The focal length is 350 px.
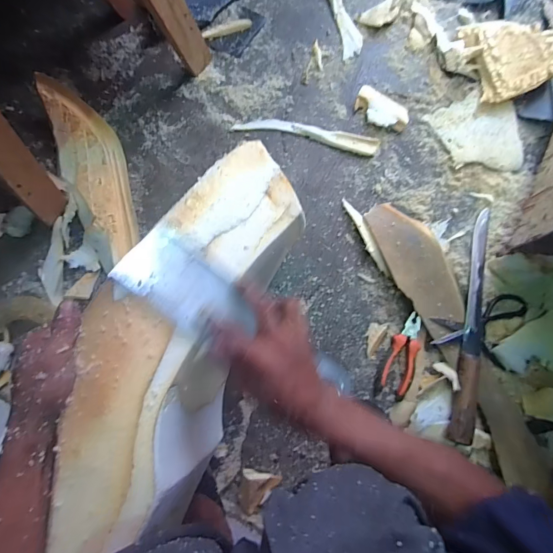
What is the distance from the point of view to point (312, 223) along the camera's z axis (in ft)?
2.188

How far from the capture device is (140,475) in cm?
35.9

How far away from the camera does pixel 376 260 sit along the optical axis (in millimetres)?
644

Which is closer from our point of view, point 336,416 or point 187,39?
point 336,416

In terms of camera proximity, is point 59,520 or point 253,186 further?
point 253,186

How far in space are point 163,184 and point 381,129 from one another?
442 mm

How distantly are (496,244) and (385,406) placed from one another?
1.202 ft

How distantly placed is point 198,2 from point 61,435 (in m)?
0.811

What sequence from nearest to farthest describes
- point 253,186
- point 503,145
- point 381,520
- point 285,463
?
1. point 381,520
2. point 253,186
3. point 285,463
4. point 503,145

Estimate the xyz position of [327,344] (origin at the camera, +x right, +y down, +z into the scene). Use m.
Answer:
(0.092, 0.119, 0.641)

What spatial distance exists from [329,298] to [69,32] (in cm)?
75.3

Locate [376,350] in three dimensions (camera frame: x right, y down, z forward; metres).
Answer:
(0.179, 0.129, 0.637)

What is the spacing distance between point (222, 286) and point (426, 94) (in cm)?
60.9

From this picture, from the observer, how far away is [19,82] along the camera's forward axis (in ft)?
2.329

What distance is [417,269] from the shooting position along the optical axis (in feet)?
2.067

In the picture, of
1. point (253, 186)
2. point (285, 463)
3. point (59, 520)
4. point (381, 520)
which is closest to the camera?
point (381, 520)

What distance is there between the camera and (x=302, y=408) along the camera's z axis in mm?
361

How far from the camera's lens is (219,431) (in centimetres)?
56.2

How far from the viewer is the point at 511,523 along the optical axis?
30.1cm

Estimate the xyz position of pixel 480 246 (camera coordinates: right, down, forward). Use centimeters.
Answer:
(39.0, -5.8, 66.1)

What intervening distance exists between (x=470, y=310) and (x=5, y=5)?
109.6 centimetres

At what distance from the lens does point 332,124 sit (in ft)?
2.283

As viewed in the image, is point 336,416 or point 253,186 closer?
point 336,416
